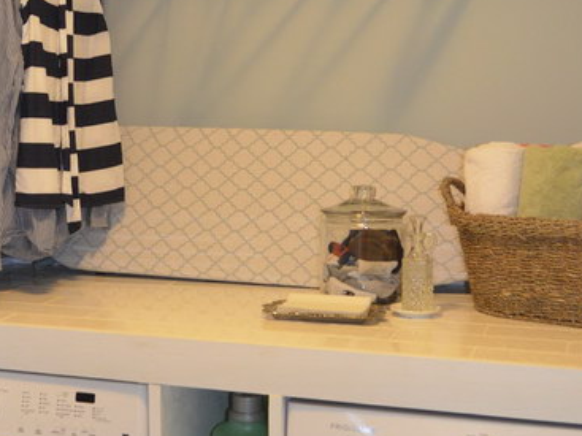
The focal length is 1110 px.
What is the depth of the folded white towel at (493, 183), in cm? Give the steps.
Opposite edges: (493, 141), (493, 215)
True size ≈ 13.7 cm
Size in pixels = 215 − 141 = 74 px
Depth = focal length × true size / size in pixels = 1110 × 13.7 / 74 = 205.5 cm
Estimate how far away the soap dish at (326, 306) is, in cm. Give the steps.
Opposite edges: (263, 305), (374, 310)
True size ≈ 20.5 cm
Size in pixels = √((374 − 263)² + (310 − 305)²) = 111 px
Depth = focal length × true size / size in pixels = 1110 × 20.5 / 111 = 205.0 cm
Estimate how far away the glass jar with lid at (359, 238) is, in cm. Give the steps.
Opposite edges: (363, 186), (363, 295)
True size ≈ 22.0 cm
Size in pixels = 295 − 186 = 109 px
Depth = focal length × true size / size in pixels = 1110 × 22.0 / 109 = 224.0 cm
